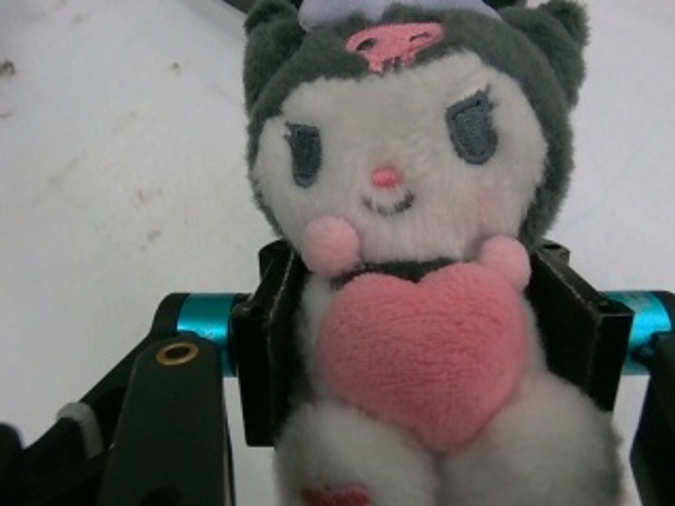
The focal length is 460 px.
Query: Roughly where is the toy relative to the camera, in cm? Use x right, y down, z forward for the axes and give x, y, z.
Result: [0.8, -0.7, 7.8]
Query: What would the coordinates of the pink heart be in the camera's reference frame (x right, y down, z forward), in cm?
Result: [0.9, 1.5, 6.6]
